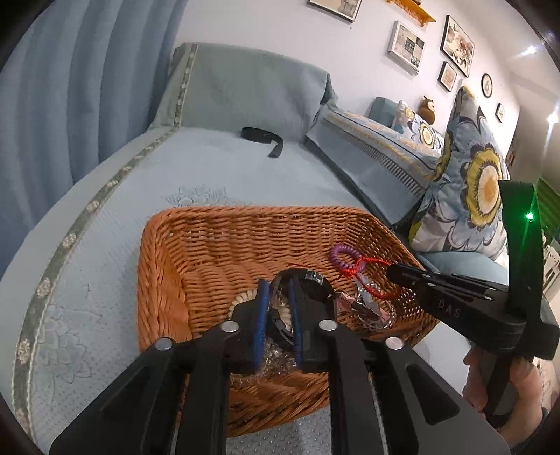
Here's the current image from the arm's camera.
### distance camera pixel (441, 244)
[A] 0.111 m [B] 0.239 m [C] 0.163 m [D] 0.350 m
[D]

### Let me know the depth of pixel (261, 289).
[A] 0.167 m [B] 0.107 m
[B]

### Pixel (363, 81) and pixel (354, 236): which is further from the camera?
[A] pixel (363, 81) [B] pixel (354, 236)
[A]

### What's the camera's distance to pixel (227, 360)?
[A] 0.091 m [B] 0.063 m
[B]

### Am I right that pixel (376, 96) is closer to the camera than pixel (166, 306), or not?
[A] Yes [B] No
[B]

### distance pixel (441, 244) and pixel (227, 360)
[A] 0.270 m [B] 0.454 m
[B]

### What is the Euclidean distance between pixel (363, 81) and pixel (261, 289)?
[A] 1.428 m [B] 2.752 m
[A]

